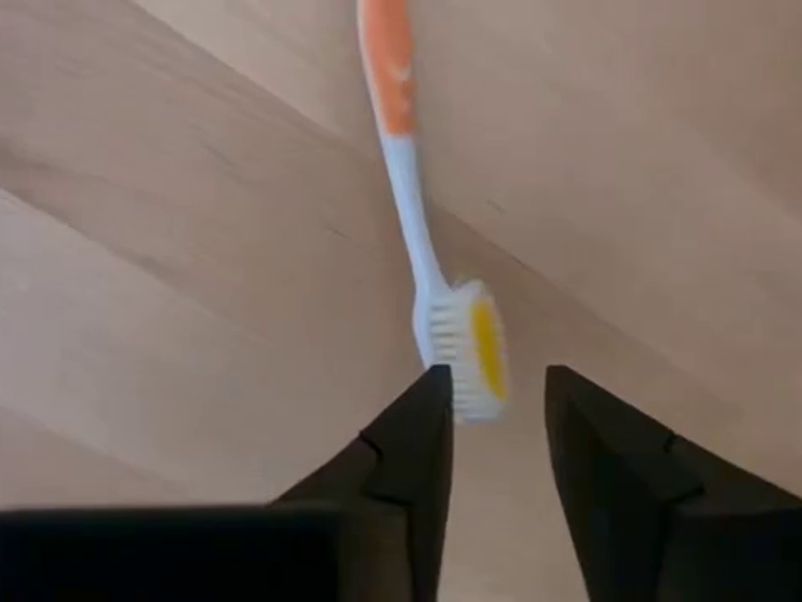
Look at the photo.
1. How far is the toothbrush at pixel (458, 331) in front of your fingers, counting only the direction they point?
approximately 14 mm
